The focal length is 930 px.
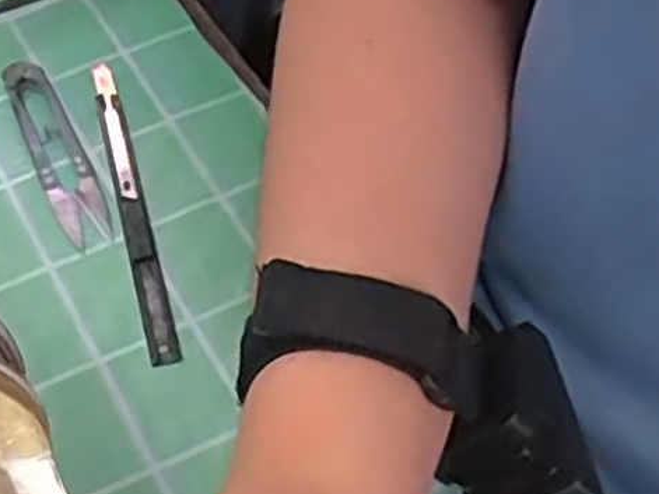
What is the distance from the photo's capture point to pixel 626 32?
0.913ft

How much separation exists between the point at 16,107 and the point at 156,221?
0.286 ft

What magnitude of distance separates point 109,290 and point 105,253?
0.70 inches

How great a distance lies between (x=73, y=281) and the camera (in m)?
0.350

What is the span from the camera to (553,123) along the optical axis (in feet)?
1.008

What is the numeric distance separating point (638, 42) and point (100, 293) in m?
0.194

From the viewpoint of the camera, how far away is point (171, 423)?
0.321 meters

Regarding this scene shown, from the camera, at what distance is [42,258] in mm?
354

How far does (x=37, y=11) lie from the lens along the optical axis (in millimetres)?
430

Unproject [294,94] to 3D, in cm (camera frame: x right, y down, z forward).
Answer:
(-1.3, -4.7, 29.8)

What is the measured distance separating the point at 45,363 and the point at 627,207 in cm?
19.8

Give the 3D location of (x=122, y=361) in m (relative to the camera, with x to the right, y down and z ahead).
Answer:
(-0.077, 0.042, 0.333)

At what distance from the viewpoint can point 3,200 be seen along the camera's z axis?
369 millimetres

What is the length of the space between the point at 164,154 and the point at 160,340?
0.301 ft

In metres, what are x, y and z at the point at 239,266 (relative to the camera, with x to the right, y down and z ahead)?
(-0.036, 0.008, 0.361)

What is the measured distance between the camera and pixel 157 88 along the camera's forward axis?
1.359 ft

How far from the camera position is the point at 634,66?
28.2cm
